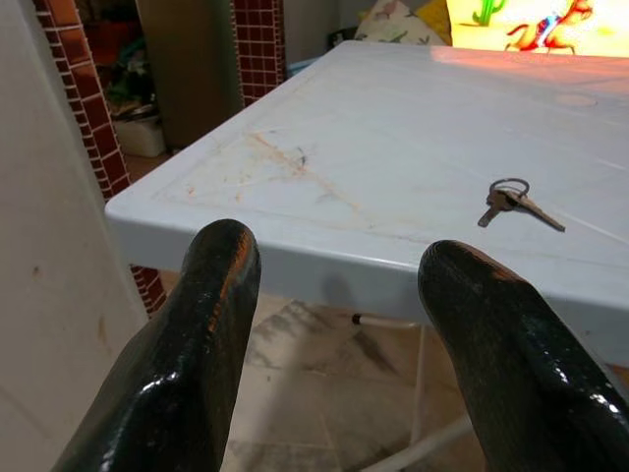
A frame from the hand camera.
lens-to-spot at (322, 335) distance ... 1.131 metres
the spot at (142, 207) camera range ... 0.308 metres
d(the spot at (142, 207), the spot at (3, 265)) ... 0.448 metres
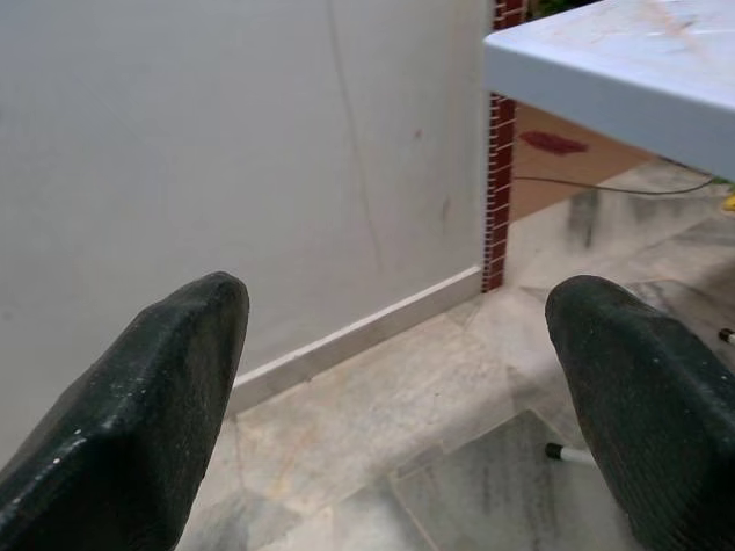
lens-to-spot at (416, 40) distance ... 0.815 metres
the spot at (378, 56) camera range ... 0.798 metres
d(the spot at (313, 421), the spot at (388, 339)) ... 0.272 metres
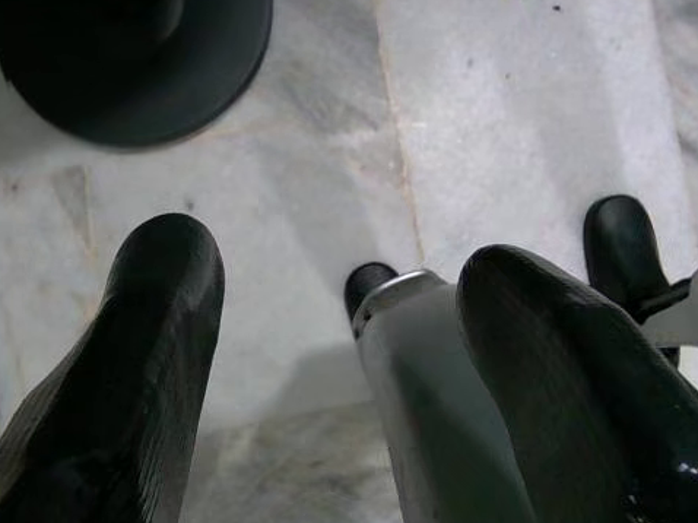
lens-to-spot at (231, 449) distance ... 0.634 metres
the spot at (673, 133) camera range ... 0.650 metres
d(the spot at (673, 133), the spot at (614, 60)) ... 0.101 metres
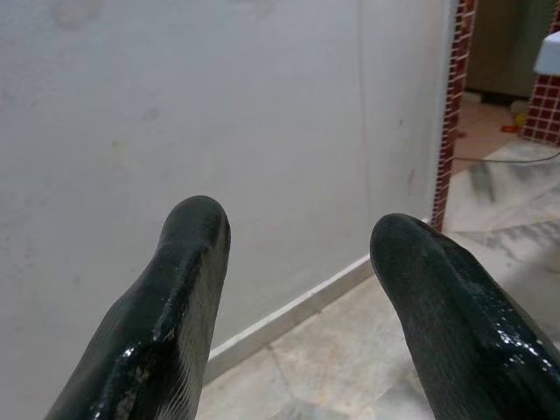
lens-to-spot at (89, 149) distance ... 0.579 metres
the spot at (122, 115) camera range ... 0.585 metres
d(the spot at (142, 32), the spot at (122, 115)) ... 0.134 metres
